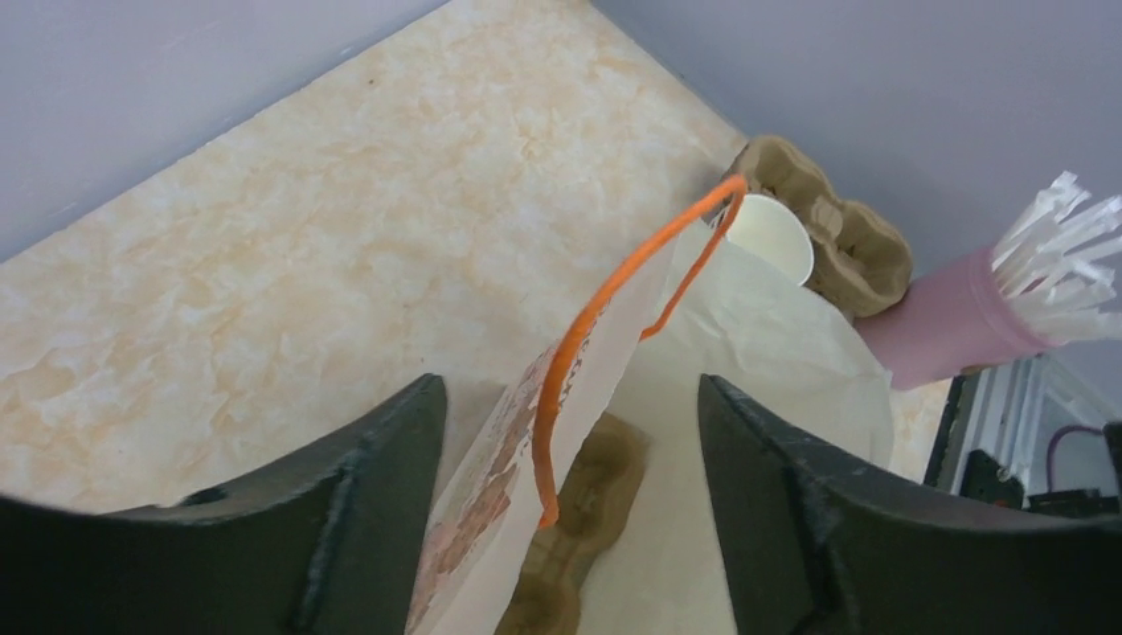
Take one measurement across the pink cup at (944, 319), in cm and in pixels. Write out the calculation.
Physical size ≈ 9.7 cm
Edges: (919, 278), (974, 366)
Size in pixels = √((974 - 919)² + (366 - 278)²) = 104 px
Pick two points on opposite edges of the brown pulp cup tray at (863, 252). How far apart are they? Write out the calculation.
Physical size ≈ 21.9 cm
Edges: (735, 161), (901, 298)
Size in pixels = √((901 - 735)² + (298 - 161)²) = 215 px
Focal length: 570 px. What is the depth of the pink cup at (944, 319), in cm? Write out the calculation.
Distance from the camera = focal length × physical size / size in pixels = 570 × 9.7 / 104 = 53.2 cm
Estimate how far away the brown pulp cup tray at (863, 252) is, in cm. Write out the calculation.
Distance from the camera = focal length × physical size / size in pixels = 570 × 21.9 / 215 = 58.1 cm
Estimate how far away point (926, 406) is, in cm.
62.9
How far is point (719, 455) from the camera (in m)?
0.130
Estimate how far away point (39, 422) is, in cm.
34.9
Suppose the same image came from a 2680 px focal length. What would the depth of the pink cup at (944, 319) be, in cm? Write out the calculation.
Distance from the camera = focal length × physical size / size in pixels = 2680 × 9.7 / 104 = 250.0 cm
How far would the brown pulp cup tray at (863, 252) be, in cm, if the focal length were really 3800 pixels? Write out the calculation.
Distance from the camera = focal length × physical size / size in pixels = 3800 × 21.9 / 215 = 387.1 cm
